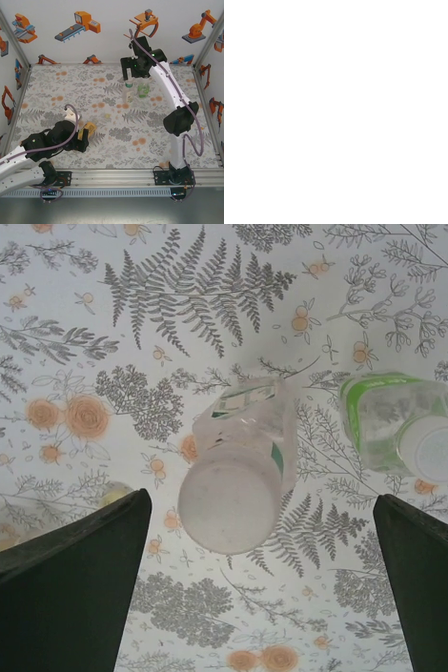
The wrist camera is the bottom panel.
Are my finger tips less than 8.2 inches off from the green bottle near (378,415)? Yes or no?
yes
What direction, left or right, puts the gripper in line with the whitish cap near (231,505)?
left
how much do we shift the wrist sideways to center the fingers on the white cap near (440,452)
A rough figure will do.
right by 3 inches
